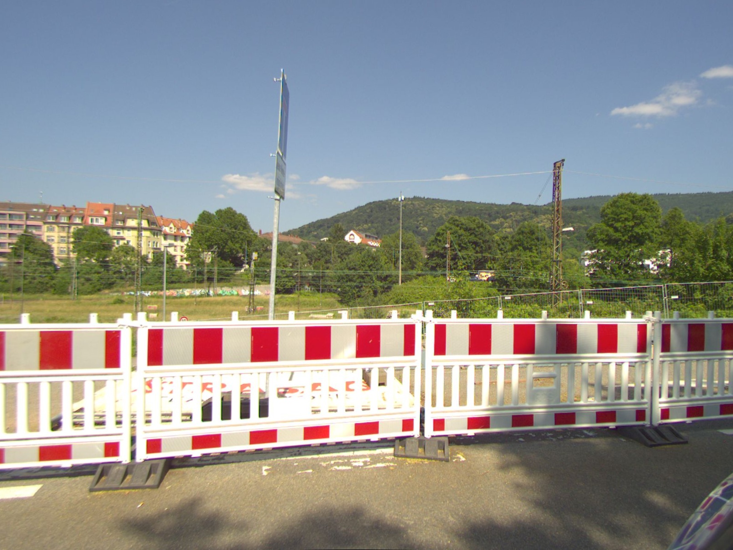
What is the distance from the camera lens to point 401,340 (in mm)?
23671

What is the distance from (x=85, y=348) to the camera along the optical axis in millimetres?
26997

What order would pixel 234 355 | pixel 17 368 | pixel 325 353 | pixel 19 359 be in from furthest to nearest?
pixel 19 359
pixel 17 368
pixel 234 355
pixel 325 353

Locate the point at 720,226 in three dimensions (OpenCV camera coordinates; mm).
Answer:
(19446, -2579, 25295)

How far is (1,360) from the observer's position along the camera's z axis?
2747 centimetres

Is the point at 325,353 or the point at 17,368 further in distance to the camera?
the point at 17,368

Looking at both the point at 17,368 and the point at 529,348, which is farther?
the point at 17,368

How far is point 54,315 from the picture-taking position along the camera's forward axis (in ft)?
209

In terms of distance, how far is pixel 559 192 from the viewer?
3461 centimetres

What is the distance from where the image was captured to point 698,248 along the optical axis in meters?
25.7

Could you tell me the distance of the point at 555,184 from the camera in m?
34.7

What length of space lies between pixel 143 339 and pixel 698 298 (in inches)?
1243

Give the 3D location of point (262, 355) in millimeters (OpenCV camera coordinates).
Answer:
(-5121, 3782, 22265)

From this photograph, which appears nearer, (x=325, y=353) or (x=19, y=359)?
(x=325, y=353)

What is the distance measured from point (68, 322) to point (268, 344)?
45946 mm

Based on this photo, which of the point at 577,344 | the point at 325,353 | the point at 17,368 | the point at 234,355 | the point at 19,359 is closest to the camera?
the point at 577,344

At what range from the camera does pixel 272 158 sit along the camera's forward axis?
3.80m

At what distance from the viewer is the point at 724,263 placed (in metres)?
23.8

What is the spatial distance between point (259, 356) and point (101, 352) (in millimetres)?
11543

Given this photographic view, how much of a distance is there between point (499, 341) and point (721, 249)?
14219 mm

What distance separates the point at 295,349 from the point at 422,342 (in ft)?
22.8

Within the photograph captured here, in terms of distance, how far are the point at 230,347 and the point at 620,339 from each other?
19.3 m

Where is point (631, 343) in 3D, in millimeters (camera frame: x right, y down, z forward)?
(10625, 2661, 18439)
